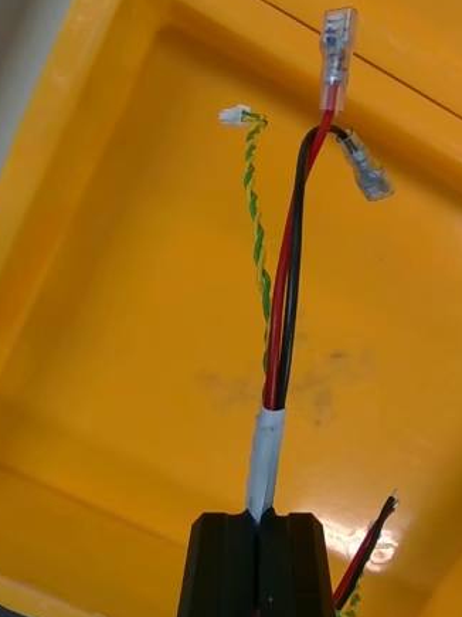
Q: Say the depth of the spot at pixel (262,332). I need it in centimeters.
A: About 31.0 cm.
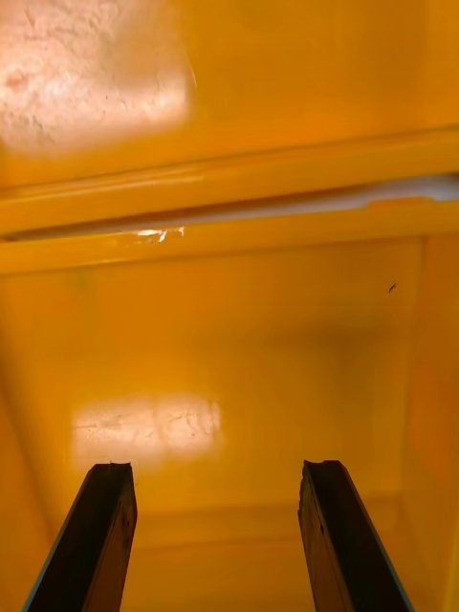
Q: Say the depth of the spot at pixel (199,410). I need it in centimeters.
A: About 27.8 cm.
